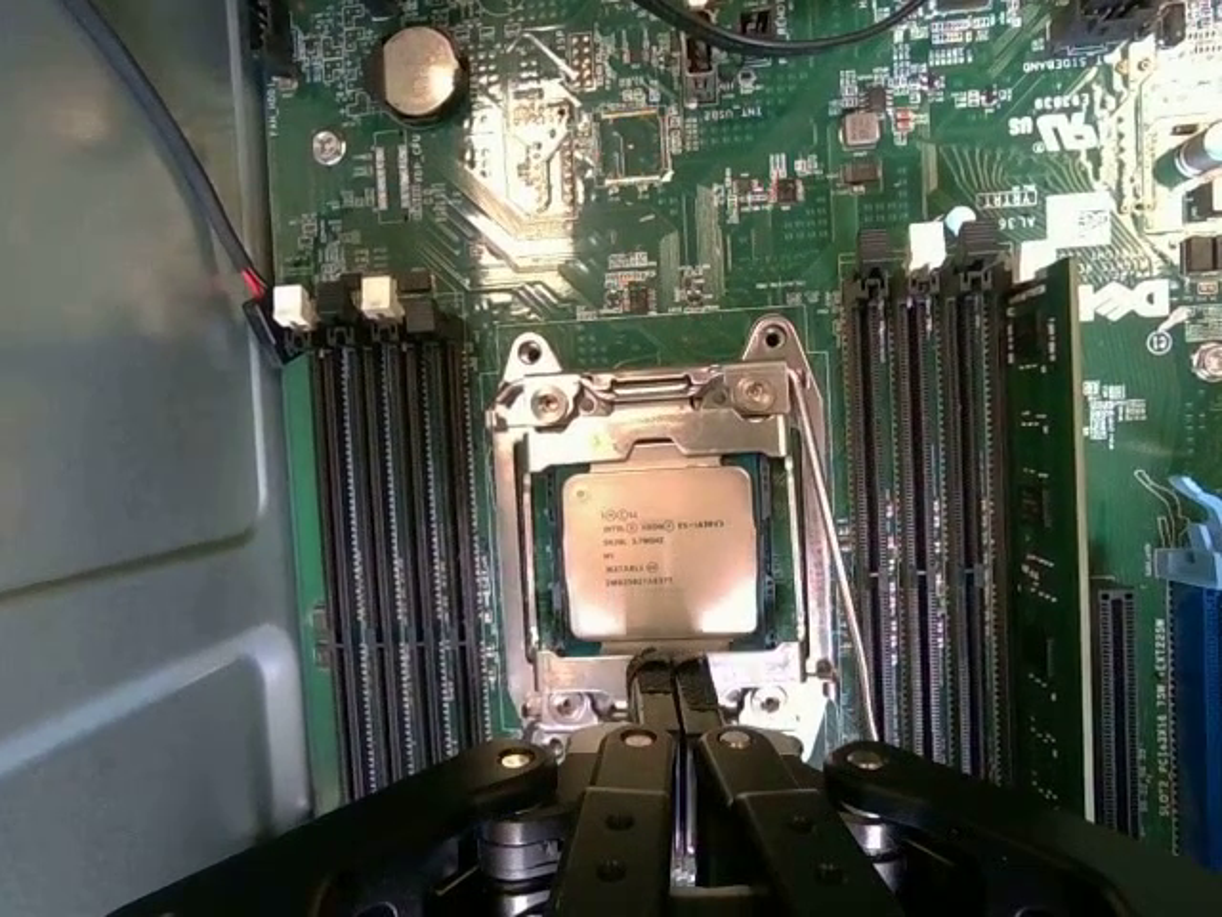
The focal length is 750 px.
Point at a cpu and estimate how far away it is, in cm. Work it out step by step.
Location: (659, 551)
Endpoints: (564, 556), (755, 548)
Apparent size = √((755 − 564)² + (556 − 548)²) = 191 px
Actual size ≈ 4.2 cm
Distance = focal length × actual size / apparent size = 750 × 4.2 / 191 = 16.5 cm
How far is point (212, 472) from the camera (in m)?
0.160
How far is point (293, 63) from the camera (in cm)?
17.9
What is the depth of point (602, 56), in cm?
17.1
